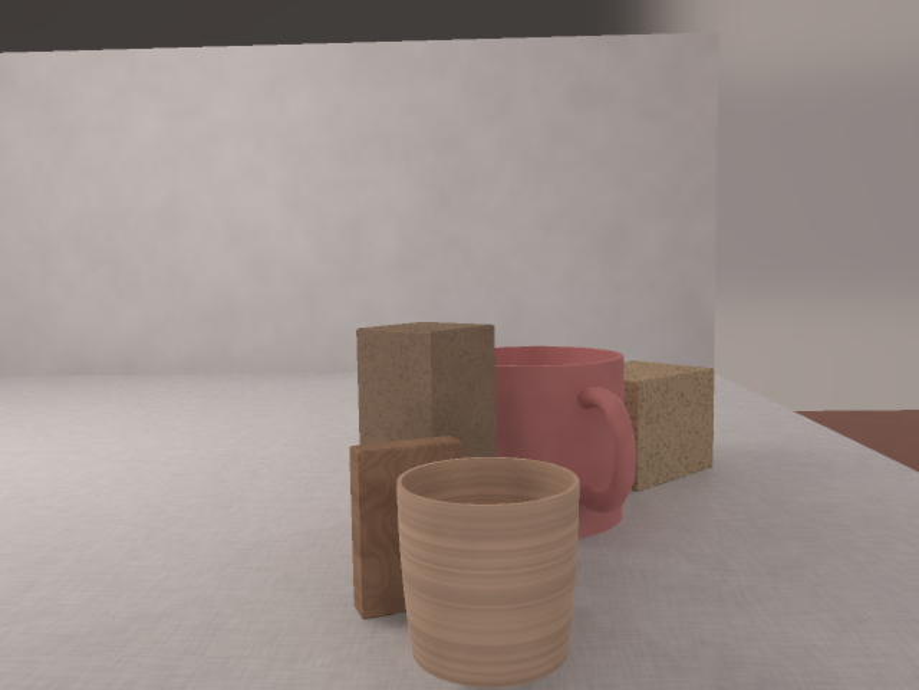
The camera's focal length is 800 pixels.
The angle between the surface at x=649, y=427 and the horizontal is 90 degrees.
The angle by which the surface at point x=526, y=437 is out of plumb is 0 degrees.
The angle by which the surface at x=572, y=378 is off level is 90 degrees.
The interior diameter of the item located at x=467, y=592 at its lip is 2.4 inches.
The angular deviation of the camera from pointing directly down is 84 degrees.
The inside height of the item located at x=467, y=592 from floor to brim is 2.3 inches.
